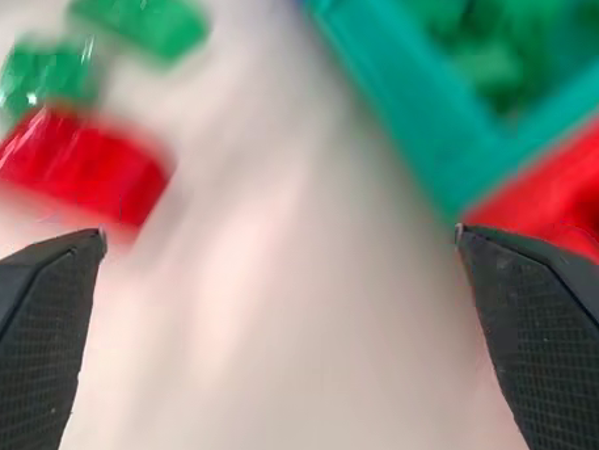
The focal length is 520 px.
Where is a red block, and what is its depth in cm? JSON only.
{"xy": [80, 163], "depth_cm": 17.2}
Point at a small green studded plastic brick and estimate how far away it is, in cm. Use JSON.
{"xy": [136, 5], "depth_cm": 23.0}
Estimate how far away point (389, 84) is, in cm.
18.0
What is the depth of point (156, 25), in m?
0.226
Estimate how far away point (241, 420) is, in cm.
14.3
